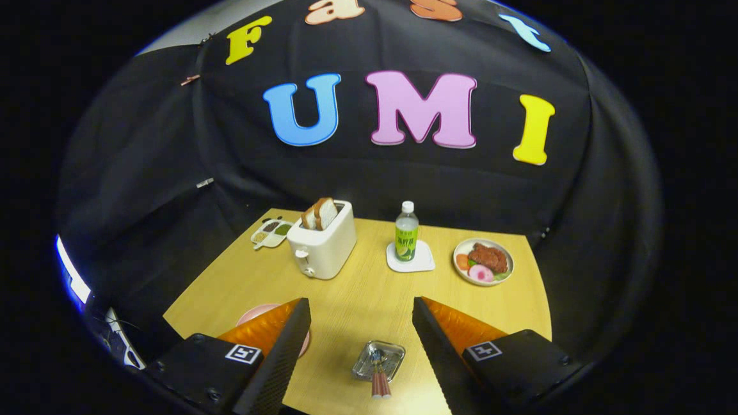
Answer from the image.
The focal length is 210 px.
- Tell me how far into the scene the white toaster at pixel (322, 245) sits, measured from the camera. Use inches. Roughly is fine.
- Estimated at 20in.
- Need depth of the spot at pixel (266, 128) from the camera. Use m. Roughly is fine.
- The spot at pixel (266, 128) sits about 0.74m away.
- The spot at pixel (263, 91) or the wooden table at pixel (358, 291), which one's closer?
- Pretty sure it's the wooden table at pixel (358, 291).
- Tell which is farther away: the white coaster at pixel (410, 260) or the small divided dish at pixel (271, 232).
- Farther: the small divided dish
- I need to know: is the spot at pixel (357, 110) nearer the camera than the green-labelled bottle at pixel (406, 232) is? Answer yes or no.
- no
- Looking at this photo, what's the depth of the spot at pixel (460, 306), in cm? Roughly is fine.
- The camera is 44cm from the spot at pixel (460, 306).
